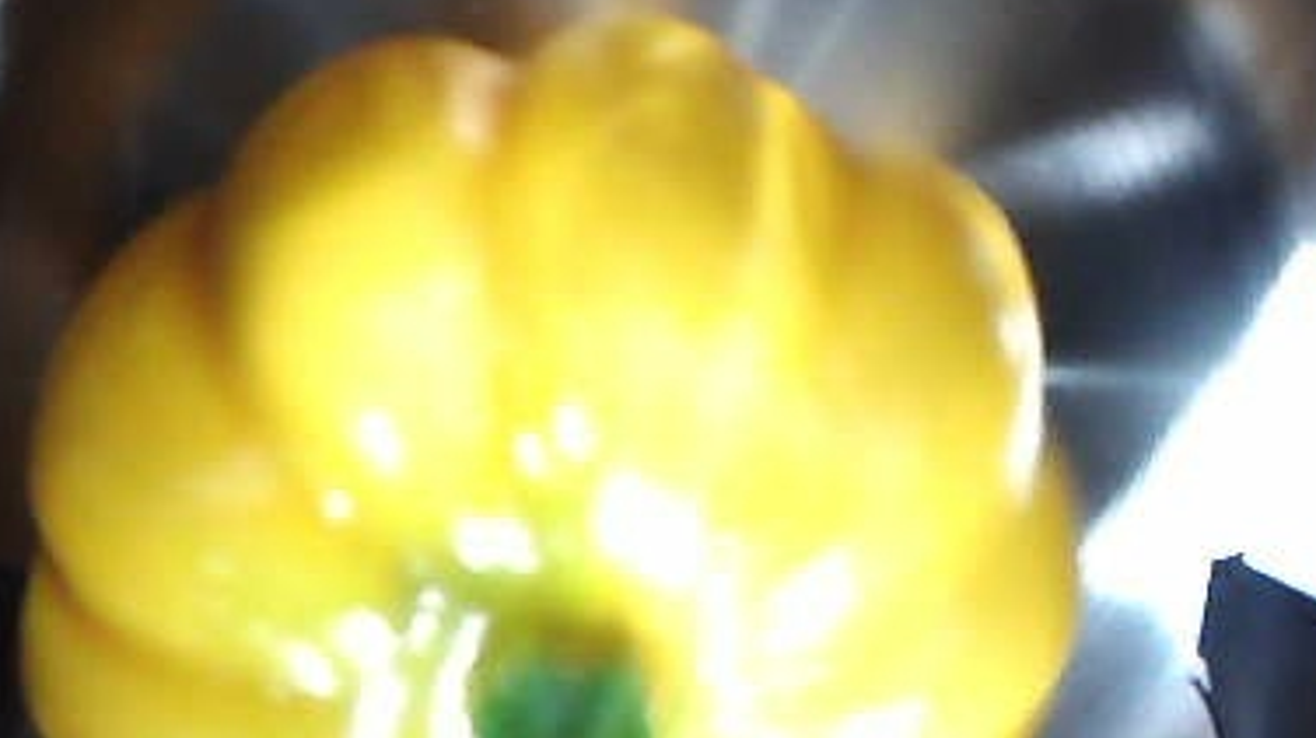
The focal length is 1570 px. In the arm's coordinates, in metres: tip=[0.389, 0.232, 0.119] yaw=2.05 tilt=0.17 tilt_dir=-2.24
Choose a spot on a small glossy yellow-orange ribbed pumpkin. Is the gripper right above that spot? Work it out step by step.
Small glossy yellow-orange ribbed pumpkin: pixel (551, 554)
Where the gripper would land: (625, 612)
Gap right in the image ≈ -0.004 m
Gap up in the image ≈ 0.017 m
Image right, in the arm's axes = (cos(yaw), sin(yaw)) = (cos(2.05), sin(2.05)) = (-0.461, 0.887)
Image up, in the arm's axes = (-sin(yaw), cos(yaw)) = (-0.887, -0.461)
Move = gap right * image right + gap up * image up = -0.004 * (-0.461, 0.887) + 0.017 * (-0.887, -0.461) = (-0.013, -0.011) m
New position = tip + move = (0.389, 0.232) + (-0.013, -0.011) = (0.376, 0.221) m
Length of the move = sqrt((-0.013)^2 + (-0.011)^2) = 0.017 m
Lined up (within 0.02 m)? 0.017 < 0.02, so yes
